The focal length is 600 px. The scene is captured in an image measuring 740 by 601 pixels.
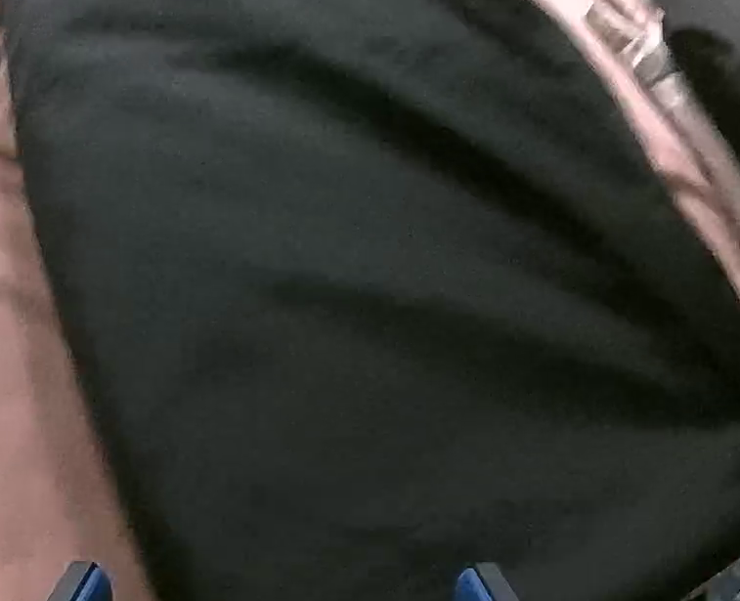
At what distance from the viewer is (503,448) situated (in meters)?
0.14

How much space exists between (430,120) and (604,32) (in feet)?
1.40

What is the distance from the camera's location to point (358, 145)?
171mm

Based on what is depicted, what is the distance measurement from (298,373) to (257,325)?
1.5cm

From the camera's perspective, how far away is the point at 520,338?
151 mm

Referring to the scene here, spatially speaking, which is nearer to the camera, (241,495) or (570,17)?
(241,495)

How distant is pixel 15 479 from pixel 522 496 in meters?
0.14

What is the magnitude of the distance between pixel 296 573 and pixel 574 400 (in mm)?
83

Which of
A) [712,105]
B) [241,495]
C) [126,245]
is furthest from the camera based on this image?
[712,105]

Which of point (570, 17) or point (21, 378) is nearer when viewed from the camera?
point (21, 378)

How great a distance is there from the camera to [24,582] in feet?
0.43

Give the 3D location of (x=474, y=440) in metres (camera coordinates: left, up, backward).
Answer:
(-0.025, -0.032, -0.138)

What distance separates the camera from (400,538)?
122 millimetres

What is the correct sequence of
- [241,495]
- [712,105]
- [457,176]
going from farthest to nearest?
1. [712,105]
2. [457,176]
3. [241,495]

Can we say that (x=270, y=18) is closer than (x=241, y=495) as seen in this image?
No

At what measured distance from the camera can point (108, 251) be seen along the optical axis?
14.5cm

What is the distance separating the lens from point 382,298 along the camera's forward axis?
14.6 centimetres

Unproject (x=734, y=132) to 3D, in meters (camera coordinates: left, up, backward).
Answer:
(-0.303, 0.151, -0.419)

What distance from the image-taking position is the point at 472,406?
14.2 cm

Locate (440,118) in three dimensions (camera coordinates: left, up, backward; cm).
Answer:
(-2.2, 5.5, -17.4)

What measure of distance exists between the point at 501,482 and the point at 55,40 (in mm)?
192

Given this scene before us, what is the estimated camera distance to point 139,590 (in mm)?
143
